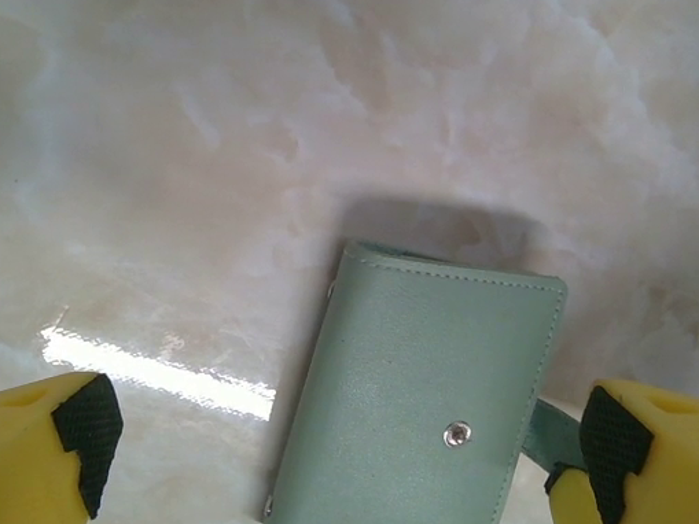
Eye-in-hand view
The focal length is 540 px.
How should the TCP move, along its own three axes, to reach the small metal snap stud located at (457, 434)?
right: 0.034 m, down: 0.064 m, forward: 0.049 m
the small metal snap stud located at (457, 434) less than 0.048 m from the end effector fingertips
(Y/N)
N
